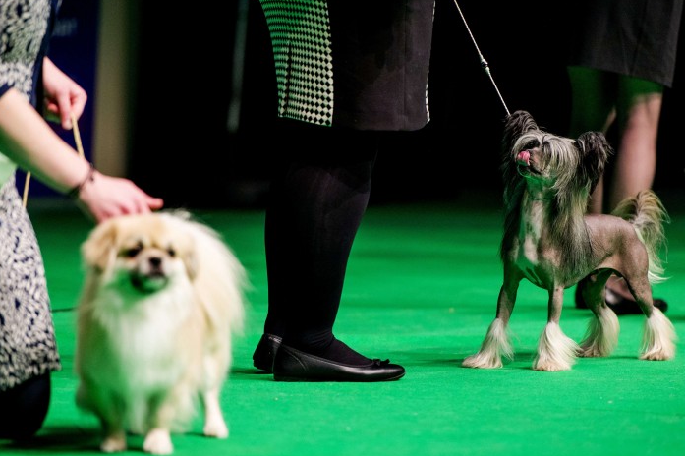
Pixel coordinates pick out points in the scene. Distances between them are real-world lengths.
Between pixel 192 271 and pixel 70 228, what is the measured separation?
8539mm

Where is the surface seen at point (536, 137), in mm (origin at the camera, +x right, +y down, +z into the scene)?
(447, -210, 5553)

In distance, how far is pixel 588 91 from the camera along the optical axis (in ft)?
24.4

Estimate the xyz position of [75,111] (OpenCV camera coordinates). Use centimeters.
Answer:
(-49, -21, 440)

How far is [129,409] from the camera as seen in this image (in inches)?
148

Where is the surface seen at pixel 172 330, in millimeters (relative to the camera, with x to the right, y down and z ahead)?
(-258, 156, 3657)

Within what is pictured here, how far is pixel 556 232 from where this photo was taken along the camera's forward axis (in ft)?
18.4

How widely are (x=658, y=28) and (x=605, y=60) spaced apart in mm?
241

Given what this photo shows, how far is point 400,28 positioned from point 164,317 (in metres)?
1.55

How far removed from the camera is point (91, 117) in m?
15.9

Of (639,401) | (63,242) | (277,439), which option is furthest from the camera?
(63,242)

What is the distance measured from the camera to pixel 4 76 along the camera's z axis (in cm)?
390

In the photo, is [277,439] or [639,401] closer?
[277,439]

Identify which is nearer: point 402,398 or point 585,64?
point 402,398

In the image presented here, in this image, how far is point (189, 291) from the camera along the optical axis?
368 centimetres

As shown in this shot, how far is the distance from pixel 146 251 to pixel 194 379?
387 mm

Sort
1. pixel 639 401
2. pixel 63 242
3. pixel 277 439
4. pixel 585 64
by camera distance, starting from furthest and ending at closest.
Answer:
1. pixel 63 242
2. pixel 585 64
3. pixel 639 401
4. pixel 277 439

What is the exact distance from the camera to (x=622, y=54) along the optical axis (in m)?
7.18

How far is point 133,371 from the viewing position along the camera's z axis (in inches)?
143

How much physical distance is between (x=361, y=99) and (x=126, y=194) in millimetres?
1491

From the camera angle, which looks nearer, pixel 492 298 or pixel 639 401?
pixel 639 401

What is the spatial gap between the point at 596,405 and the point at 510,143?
1.16 meters

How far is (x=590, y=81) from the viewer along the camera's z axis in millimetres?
7396
